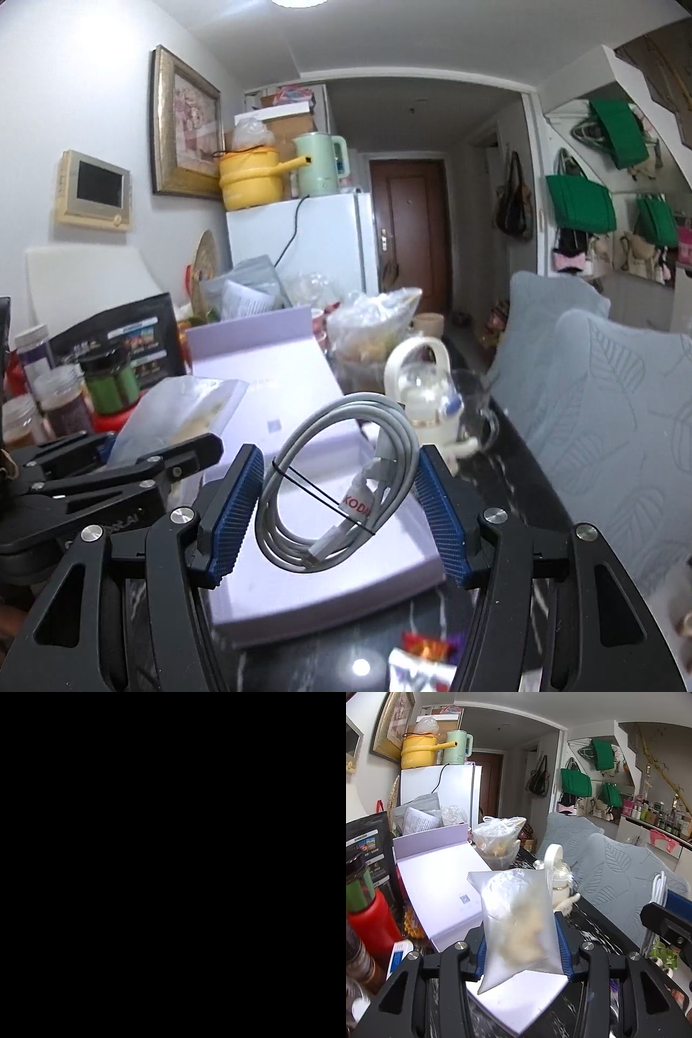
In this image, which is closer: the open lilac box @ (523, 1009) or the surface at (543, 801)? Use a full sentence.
Comparing how far the open lilac box @ (523, 1009) and the surface at (543, 801) are from the camera, the nearer is the open lilac box @ (523, 1009).
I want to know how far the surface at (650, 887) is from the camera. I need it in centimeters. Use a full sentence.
The photo places the surface at (650, 887) at a depth of 39.8 cm.
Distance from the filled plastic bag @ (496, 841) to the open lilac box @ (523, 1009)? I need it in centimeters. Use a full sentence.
A straight line from the open lilac box @ (523, 1009) to the filled plastic bag @ (496, 841) would be 43.8 cm long.
